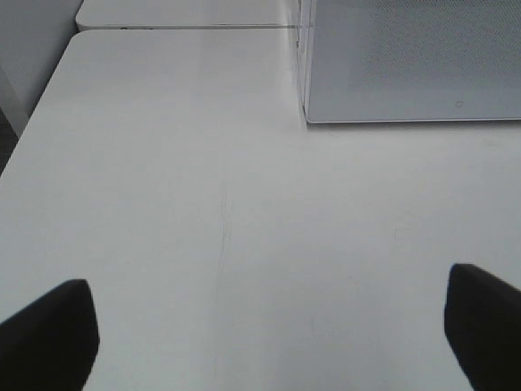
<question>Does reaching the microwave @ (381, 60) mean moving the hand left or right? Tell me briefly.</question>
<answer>Pretty sure it's right.</answer>
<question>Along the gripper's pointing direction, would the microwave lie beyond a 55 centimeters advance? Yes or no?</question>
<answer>no</answer>
